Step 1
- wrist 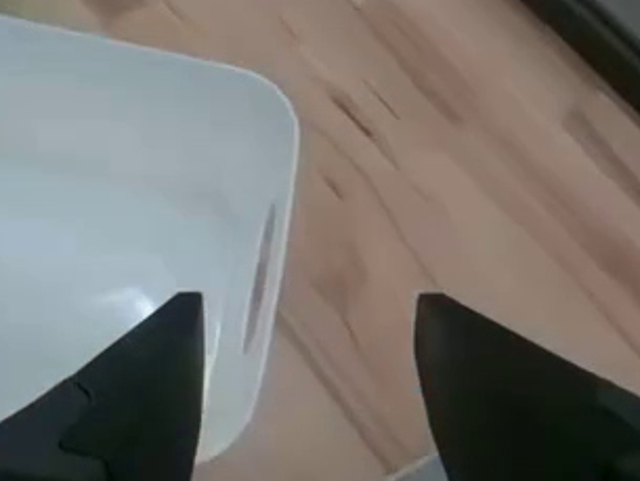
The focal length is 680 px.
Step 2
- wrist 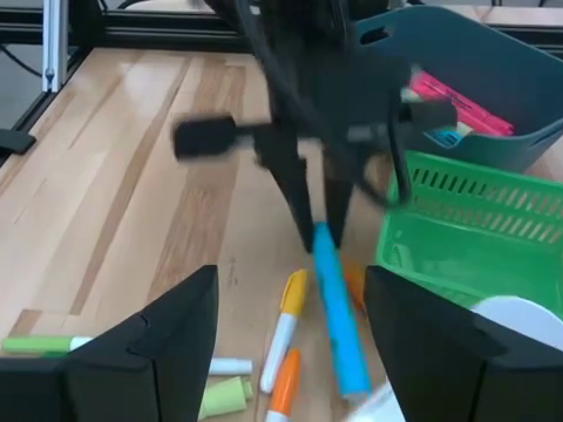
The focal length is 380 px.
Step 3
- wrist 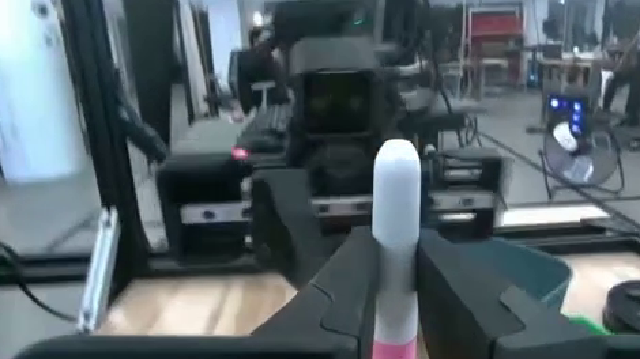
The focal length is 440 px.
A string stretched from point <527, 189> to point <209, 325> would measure 3102 millimeters.
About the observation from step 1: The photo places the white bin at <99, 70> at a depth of 236 millimeters.
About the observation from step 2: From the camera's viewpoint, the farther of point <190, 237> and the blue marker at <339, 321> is point <190, 237>.
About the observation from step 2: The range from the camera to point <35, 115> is 397 millimeters.
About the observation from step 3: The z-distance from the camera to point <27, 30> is 3553 millimeters.
